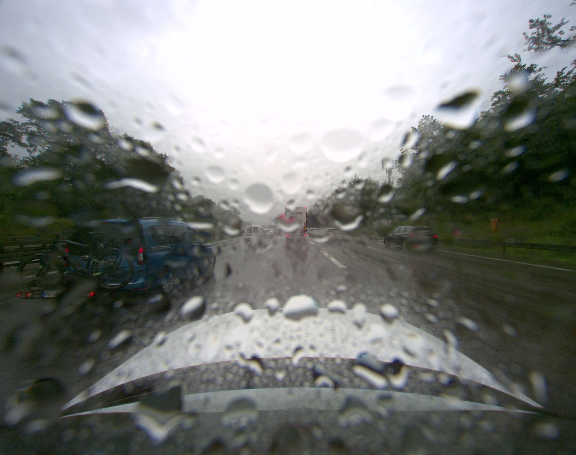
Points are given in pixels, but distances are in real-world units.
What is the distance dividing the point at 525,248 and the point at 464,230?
7592 millimetres

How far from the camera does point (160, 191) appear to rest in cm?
5897

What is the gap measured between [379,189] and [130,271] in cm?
8036

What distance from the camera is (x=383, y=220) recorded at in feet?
177

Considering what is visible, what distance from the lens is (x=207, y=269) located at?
7.26m

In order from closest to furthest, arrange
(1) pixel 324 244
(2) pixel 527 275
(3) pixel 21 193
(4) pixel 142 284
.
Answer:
(4) pixel 142 284
(2) pixel 527 275
(1) pixel 324 244
(3) pixel 21 193

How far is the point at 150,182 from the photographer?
57319mm

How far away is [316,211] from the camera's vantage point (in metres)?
24.9

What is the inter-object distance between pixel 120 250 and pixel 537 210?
75.7 ft

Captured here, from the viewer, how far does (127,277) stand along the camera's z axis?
3838 millimetres

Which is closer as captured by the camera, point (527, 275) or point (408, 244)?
point (527, 275)

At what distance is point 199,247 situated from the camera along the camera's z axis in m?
6.73

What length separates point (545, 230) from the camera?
12.8 m

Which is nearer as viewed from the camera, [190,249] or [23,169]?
[190,249]

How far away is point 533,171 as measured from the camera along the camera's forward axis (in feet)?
58.2

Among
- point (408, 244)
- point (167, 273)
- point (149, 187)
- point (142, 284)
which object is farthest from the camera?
point (149, 187)

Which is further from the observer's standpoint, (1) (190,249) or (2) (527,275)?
(2) (527,275)

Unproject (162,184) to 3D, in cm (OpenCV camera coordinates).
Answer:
(-3646, -1153, 6060)

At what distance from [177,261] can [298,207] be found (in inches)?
800

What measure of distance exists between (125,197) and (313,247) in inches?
2171

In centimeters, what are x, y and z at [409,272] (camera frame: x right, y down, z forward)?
(388, 150, 714)

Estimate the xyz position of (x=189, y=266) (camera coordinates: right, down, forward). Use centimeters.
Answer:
(-285, 109, 598)

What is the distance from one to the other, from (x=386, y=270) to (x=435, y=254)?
21.3ft
